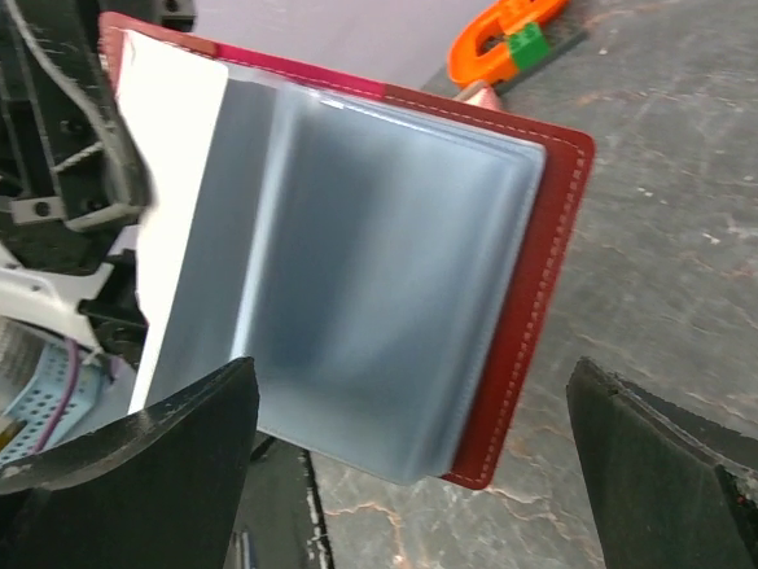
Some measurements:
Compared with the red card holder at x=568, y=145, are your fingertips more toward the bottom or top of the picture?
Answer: Bottom
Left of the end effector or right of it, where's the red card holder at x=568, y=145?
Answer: Right
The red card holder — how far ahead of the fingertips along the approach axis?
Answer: 3.6 cm
